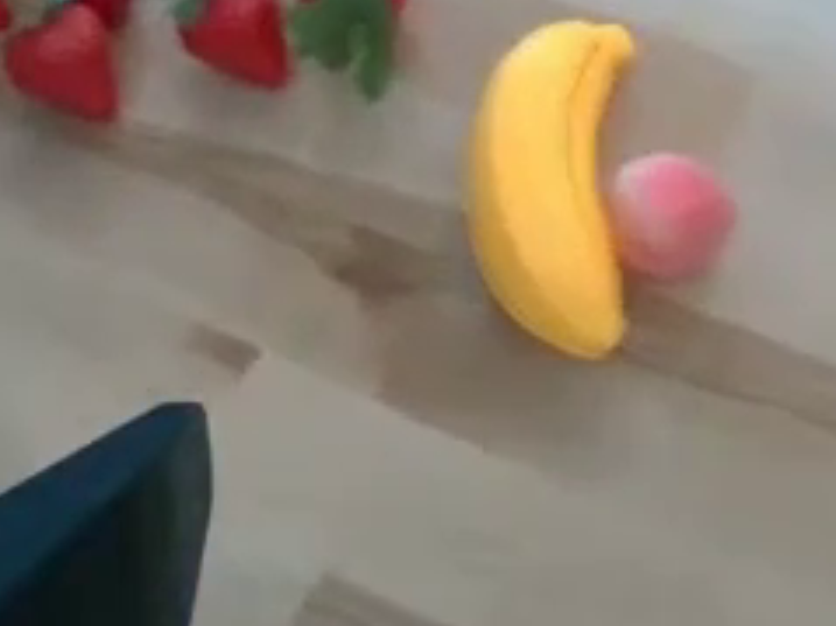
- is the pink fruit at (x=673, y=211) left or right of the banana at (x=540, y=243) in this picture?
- right
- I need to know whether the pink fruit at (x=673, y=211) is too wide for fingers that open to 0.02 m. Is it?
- yes
